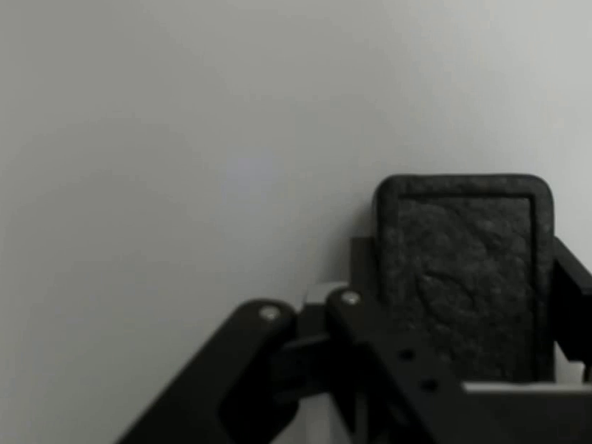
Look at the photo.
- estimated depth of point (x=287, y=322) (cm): 12
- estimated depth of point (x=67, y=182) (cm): 23
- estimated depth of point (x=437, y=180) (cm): 15
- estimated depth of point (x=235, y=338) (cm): 11
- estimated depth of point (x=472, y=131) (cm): 20
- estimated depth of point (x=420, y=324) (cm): 15
